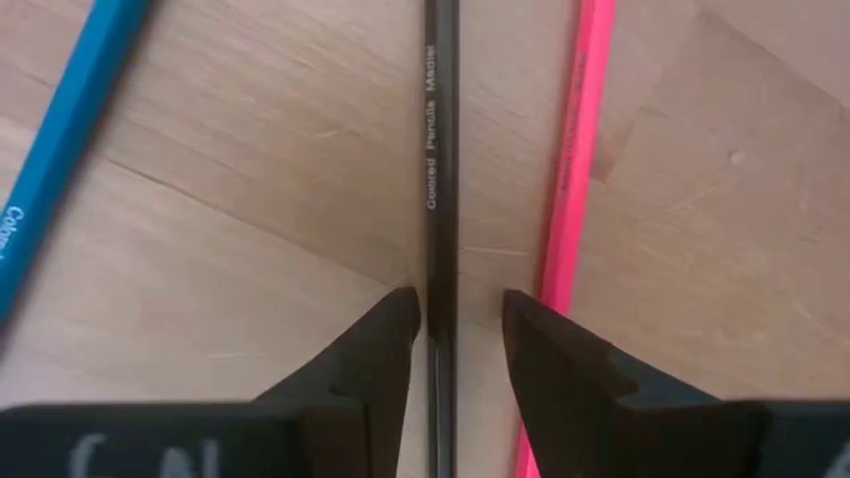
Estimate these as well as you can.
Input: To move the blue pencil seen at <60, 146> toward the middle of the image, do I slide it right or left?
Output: right
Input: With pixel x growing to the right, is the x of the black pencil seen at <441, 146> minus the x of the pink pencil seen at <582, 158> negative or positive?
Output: negative
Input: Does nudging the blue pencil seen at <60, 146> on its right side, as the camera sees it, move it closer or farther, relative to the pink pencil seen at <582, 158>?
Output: farther
